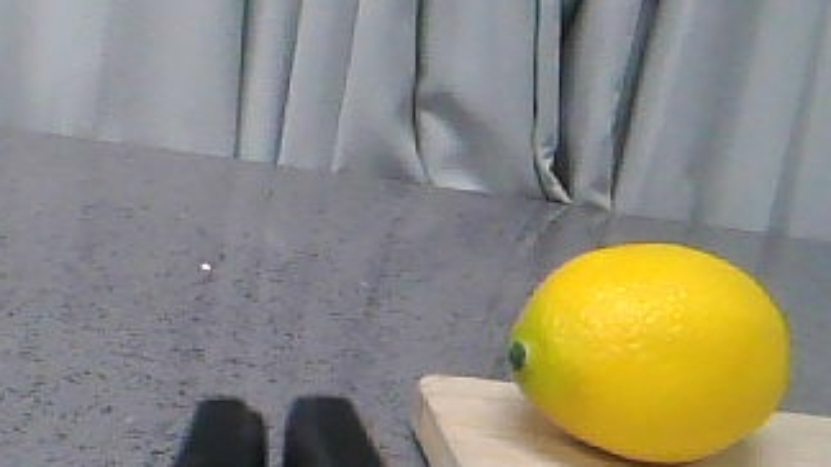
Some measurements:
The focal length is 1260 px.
Q: Does the right side of the frame lie nearer to the lemon than the left side does?
A: Yes.
Q: Compared with the spot now at the image centre, does the lemon slip out of the picture earlier or later when the camera turns right?
A: Later.
